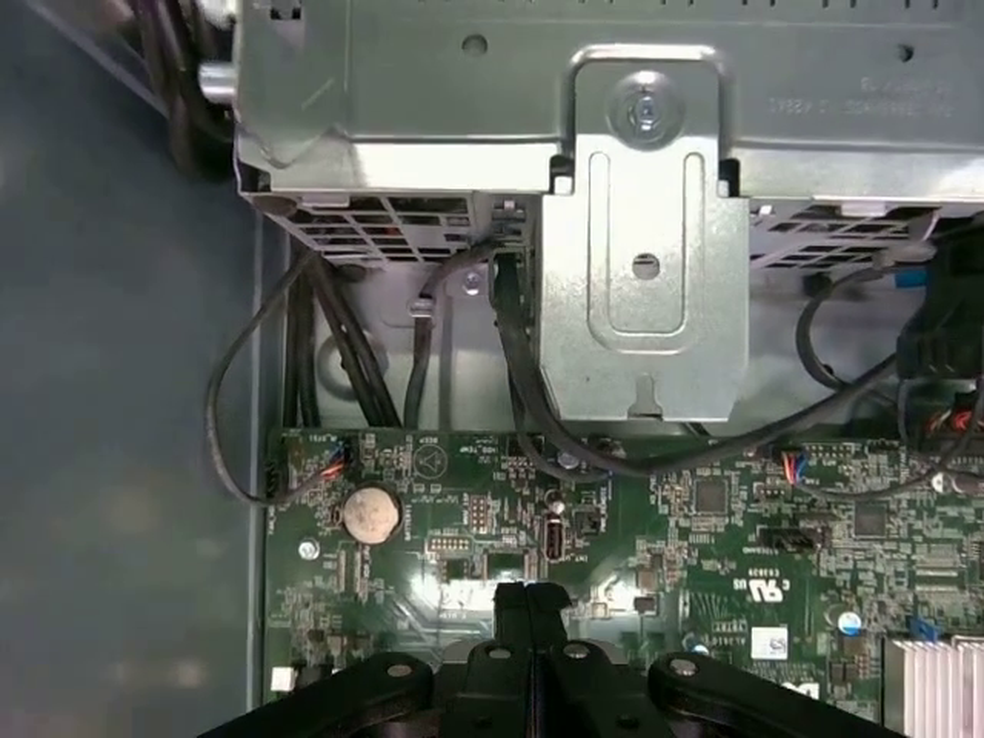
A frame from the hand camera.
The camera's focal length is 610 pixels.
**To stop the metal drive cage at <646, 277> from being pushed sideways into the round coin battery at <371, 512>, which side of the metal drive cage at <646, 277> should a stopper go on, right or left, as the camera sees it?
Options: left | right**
left

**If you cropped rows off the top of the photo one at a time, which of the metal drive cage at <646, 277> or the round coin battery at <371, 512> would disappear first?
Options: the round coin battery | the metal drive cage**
the metal drive cage

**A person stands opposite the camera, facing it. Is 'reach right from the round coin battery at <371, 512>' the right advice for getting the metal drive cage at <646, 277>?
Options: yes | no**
no

